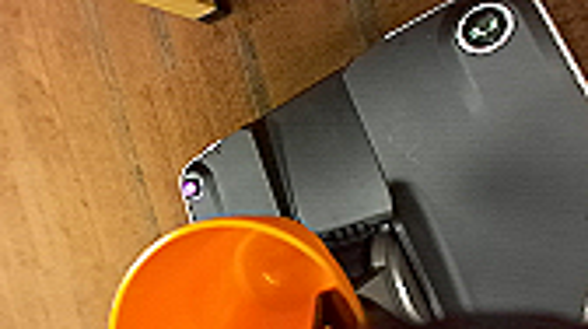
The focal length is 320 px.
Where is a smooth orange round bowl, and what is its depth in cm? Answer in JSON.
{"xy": [236, 271], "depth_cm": 17.0}
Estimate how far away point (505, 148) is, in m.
0.367
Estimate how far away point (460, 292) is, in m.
0.384
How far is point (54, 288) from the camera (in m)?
1.638
